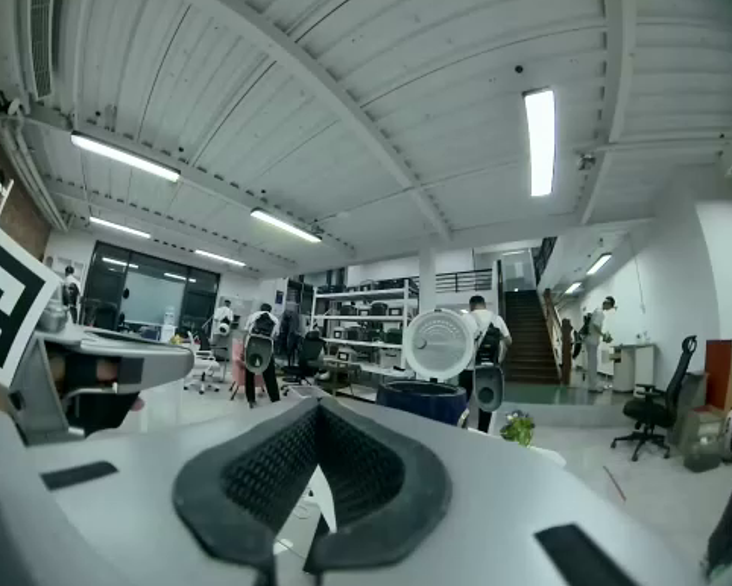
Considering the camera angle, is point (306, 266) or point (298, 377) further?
point (306, 266)

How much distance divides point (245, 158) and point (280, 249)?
110.45 inches

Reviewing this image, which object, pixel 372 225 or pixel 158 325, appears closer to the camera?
pixel 372 225

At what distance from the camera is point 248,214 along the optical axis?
10.534 ft

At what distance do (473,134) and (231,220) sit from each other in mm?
3646

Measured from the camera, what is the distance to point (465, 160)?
2116 millimetres

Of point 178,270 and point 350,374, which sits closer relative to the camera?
point 350,374

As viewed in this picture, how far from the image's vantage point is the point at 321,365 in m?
3.369

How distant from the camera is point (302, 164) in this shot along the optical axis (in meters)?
2.229

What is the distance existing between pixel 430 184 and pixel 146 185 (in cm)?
383.1

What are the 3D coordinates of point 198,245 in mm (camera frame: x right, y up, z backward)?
(-3666, 1071, -4144)

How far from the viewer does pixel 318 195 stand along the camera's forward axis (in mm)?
2806

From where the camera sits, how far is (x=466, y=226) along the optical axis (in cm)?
349.4

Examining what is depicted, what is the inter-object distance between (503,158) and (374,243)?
2.653 metres

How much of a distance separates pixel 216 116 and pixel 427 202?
8.108 ft

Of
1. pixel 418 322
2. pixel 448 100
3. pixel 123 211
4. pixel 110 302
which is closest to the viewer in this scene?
pixel 418 322

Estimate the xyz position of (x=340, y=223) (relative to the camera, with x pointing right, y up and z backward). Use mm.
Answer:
(-385, 1115, -3580)

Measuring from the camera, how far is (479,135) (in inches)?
70.41

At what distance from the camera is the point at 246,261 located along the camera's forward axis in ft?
15.562

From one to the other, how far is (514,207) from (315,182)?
263.7 centimetres

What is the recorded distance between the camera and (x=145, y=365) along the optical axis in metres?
0.101

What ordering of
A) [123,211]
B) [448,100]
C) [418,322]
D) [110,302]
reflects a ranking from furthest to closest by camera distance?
[110,302] → [123,211] → [448,100] → [418,322]

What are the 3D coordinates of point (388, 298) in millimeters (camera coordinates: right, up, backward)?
(373, -89, -3897)
